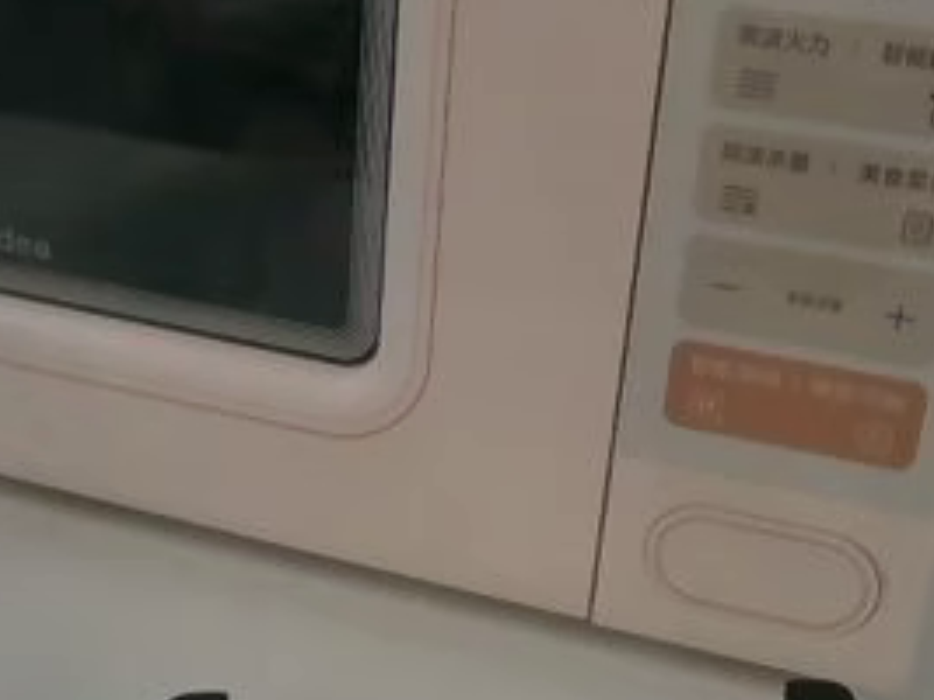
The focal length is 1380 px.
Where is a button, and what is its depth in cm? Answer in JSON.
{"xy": [764, 561], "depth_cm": 33.8}
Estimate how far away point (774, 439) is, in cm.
32.5
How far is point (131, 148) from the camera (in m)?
0.359
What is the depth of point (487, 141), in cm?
32.3
